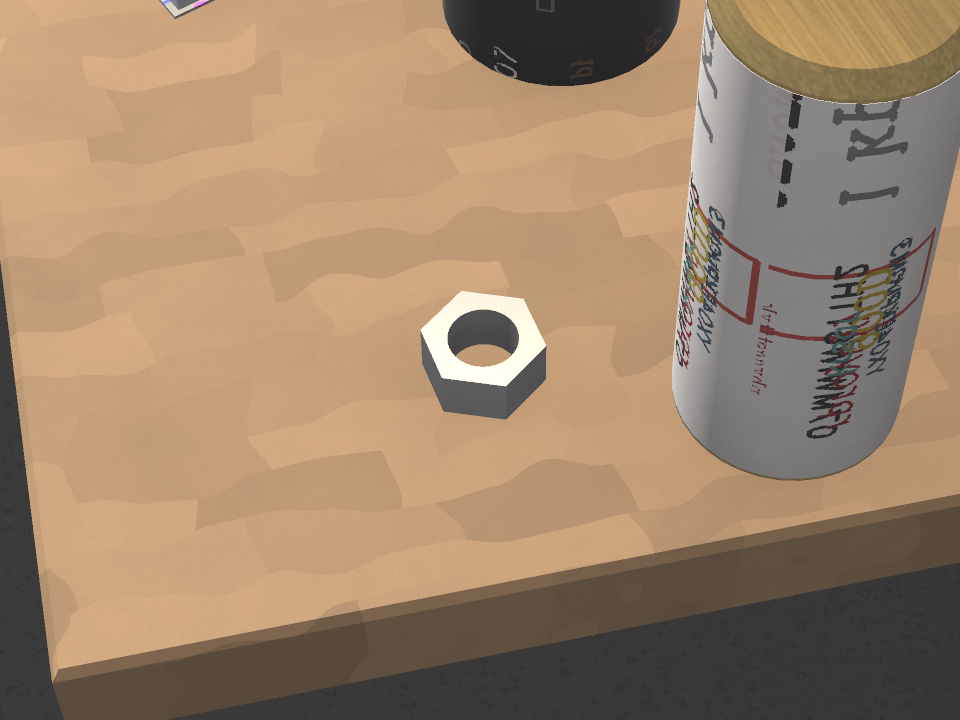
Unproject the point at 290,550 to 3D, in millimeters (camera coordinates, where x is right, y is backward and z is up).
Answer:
(-42, -522, -43)

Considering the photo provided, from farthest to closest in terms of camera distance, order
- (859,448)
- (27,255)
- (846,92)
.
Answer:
(27,255) → (859,448) → (846,92)

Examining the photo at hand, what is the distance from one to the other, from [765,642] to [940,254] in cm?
78.4

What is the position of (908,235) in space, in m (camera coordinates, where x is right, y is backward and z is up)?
(0.085, -0.463, 0.025)

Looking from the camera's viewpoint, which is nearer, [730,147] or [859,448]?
[730,147]

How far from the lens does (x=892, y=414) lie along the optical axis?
52.6 centimetres

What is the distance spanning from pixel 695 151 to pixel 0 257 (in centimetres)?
19.3

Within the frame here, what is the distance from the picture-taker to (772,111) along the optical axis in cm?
43.4

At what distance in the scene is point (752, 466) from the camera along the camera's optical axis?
0.53m

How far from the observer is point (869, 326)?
1.585 feet

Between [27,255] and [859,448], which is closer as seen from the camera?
[859,448]

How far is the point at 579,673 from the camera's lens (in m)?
1.32

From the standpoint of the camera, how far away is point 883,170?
442 millimetres

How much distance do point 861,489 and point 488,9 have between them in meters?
0.15

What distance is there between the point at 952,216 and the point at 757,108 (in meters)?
0.15

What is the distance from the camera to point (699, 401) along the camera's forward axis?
52.1 centimetres

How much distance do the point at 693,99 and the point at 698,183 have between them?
13.2cm

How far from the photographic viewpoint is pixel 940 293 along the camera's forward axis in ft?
1.85

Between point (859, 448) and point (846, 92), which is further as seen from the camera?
point (859, 448)

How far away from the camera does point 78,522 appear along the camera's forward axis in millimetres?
527

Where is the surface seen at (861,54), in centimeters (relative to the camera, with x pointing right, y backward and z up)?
(7.0, -42.6, 5.6)

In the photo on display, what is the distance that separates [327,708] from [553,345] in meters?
0.79

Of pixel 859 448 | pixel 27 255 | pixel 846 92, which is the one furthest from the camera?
pixel 27 255
